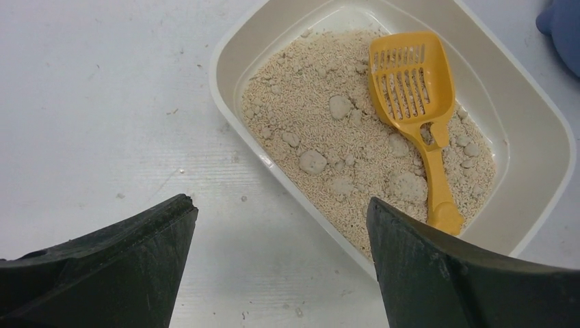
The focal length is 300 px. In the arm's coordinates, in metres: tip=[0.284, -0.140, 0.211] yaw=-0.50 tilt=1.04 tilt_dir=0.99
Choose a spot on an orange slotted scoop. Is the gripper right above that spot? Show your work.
Orange slotted scoop: at (412, 89)
Spot straight below the gripper: (261, 207)
Gap right in the picture ≈ 0.182 m
Gap up in the picture ≈ 0.147 m
Picture right, in the arm's axes = (cos(yaw), sin(yaw)) = (cos(-0.50), sin(-0.50)) = (0.878, -0.479)
Picture up, in the arm's axes = (-sin(yaw), cos(yaw)) = (0.479, 0.878)
Move = gap right × picture right + gap up × picture up = 0.182 × (0.878, -0.479) + 0.147 × (0.479, 0.878) = (0.230, 0.042) m
Target = tip + move = (0.284, -0.140) + (0.230, 0.042) = (0.514, -0.098) m
Length of the move = √(0.230² + 0.042²) = 0.234 m
Lined up (within 0.02 m)? 0.234 ≥ 0.02, so no
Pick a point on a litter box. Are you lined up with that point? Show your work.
Litter box: at (516, 115)
Spot straight below the gripper: (261, 207)
Gap right in the picture ≈ 0.299 m
Gap up in the picture ≈ 0.111 m
Picture right, in the arm's axes = (cos(yaw), sin(yaw)) = (cos(-0.50), sin(-0.50)) = (0.878, -0.479)
Picture up, in the arm's axes = (-sin(yaw), cos(yaw)) = (0.479, 0.878)
Move = gap right × picture right + gap up × picture up = 0.299 × (0.878, -0.479) + 0.111 × (0.479, 0.878) = (0.316, -0.046) m
Target = tip + move = (0.284, -0.140) + (0.316, -0.046) = (0.600, -0.186) m
Length of the move = √(0.316² + (-0.046)²) = 0.319 m
Lined up (within 0.02 m)? 0.319 ≥ 0.02, so no
